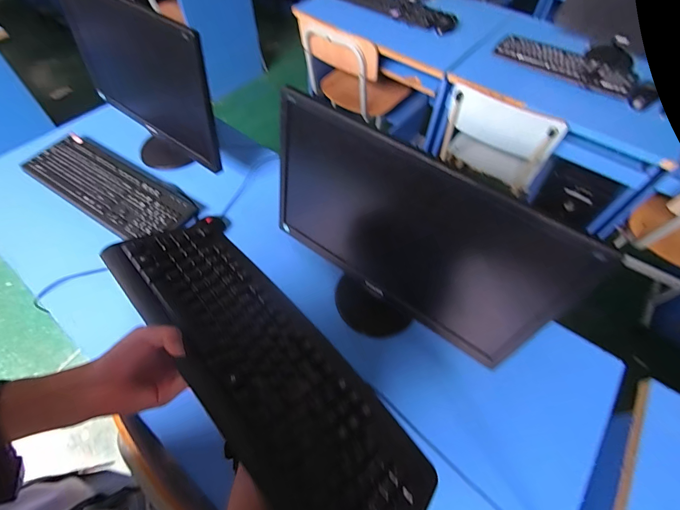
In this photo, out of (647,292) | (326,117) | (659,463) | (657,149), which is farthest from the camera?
(647,292)

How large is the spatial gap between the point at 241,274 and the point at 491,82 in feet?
4.10

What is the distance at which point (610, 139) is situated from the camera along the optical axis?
112.5 cm

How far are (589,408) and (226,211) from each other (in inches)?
32.35

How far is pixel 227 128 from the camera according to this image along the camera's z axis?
990mm

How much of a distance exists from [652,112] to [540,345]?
3.349 ft

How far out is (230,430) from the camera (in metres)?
0.33

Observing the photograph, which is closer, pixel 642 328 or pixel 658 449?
pixel 658 449

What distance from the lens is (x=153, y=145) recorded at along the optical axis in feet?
2.98

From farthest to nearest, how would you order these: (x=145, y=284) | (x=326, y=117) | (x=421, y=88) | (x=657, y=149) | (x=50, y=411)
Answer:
1. (x=421, y=88)
2. (x=657, y=149)
3. (x=326, y=117)
4. (x=145, y=284)
5. (x=50, y=411)

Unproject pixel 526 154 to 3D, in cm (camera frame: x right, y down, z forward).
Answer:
(64.7, -34.8, 118.4)

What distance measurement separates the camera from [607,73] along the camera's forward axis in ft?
3.85

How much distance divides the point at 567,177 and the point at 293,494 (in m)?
1.51

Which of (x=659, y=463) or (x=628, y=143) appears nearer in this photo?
(x=659, y=463)

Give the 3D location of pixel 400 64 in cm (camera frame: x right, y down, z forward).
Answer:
(23.2, -73.0, 130.5)

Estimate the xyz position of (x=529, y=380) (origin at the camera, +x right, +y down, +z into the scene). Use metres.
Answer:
(0.347, 0.231, 0.627)

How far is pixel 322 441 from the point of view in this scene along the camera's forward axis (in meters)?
0.34

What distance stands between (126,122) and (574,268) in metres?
2.03

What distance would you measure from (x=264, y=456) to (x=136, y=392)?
0.14 meters

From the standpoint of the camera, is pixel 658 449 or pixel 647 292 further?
pixel 647 292

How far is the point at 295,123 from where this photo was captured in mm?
504

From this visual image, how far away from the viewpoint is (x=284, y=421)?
0.34 m

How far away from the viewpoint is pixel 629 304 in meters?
1.62
